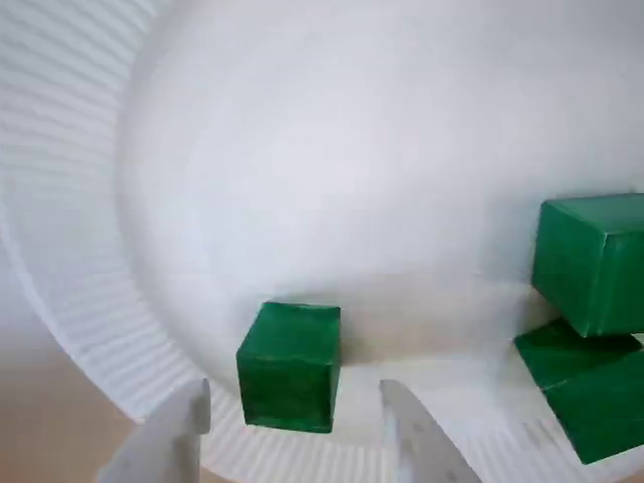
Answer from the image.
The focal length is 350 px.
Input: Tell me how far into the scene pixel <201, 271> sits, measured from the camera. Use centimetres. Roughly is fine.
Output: 12 centimetres
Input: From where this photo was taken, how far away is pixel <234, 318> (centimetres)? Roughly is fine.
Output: 12 centimetres
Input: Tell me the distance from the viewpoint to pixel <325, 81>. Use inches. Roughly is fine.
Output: 4 inches
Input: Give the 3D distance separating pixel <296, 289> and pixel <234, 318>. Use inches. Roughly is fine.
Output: 1 inch
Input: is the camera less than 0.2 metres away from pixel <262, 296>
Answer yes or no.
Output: yes
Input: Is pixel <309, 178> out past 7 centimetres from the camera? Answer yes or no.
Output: yes
